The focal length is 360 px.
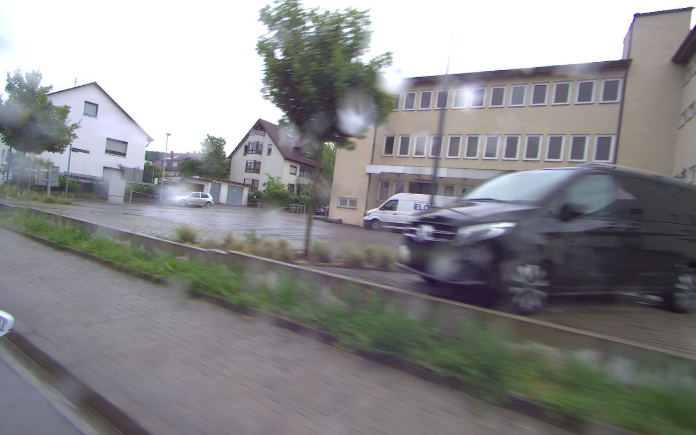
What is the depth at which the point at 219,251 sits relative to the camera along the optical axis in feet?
21.5

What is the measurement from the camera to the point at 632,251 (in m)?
4.54

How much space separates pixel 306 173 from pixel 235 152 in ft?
38.6

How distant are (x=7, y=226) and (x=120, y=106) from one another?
30034 mm

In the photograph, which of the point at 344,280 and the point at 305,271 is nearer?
the point at 344,280

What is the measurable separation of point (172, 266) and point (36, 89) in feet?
57.4

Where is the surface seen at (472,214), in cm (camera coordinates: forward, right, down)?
(419, 144, -14)

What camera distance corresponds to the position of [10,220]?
10229mm

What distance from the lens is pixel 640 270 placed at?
4525mm

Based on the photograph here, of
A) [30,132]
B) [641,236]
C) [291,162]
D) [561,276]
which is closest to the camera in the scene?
[561,276]

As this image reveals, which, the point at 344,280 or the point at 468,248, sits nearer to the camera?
the point at 468,248

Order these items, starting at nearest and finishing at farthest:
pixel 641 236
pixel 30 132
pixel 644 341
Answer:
pixel 644 341, pixel 641 236, pixel 30 132

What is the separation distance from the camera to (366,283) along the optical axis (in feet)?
14.6

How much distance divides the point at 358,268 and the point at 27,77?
19889mm

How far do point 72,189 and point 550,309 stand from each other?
112ft

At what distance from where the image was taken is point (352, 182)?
1061 inches

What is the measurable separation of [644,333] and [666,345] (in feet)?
1.24

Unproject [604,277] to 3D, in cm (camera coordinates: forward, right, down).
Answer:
(457, 326, 62)

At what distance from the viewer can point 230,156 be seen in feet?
190

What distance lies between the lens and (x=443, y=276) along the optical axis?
419cm

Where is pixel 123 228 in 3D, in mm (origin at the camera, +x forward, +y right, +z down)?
(8960, -5657, 23)

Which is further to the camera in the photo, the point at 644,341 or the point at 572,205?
the point at 572,205

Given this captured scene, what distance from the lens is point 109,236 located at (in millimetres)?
7868
